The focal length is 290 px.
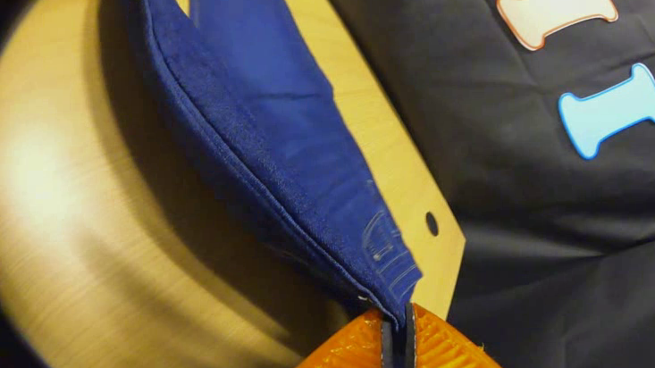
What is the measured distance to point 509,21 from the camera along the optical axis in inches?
14.91

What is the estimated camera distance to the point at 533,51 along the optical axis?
387 millimetres

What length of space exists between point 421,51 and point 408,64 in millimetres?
43

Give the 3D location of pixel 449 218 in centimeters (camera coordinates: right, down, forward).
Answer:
(30.0, 9.9, 65.9)

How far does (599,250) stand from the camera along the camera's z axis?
1.742 feet

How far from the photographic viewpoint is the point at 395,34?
0.508 meters

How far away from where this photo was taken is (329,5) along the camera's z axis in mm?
544

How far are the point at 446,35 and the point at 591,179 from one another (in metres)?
0.507

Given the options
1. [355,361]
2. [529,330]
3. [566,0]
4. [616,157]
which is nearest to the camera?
[355,361]

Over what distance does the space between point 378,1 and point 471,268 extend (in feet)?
2.832

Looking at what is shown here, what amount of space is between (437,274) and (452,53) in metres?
0.502

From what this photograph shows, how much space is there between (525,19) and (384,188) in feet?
1.533

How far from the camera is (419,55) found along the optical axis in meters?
0.510

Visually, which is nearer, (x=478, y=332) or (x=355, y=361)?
(x=355, y=361)

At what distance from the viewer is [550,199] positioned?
54.0 centimetres

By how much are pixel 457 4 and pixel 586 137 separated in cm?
42.5

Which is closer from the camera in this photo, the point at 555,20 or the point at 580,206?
the point at 555,20

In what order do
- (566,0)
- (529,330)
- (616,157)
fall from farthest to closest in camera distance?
(529,330) > (616,157) > (566,0)

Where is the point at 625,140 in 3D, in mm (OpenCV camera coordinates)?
(640, -116, 362)

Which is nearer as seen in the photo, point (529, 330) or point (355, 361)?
point (355, 361)

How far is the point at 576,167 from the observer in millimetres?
458

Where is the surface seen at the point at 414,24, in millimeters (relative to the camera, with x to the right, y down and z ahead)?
(153, -370, 477)

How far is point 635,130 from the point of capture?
1.100ft
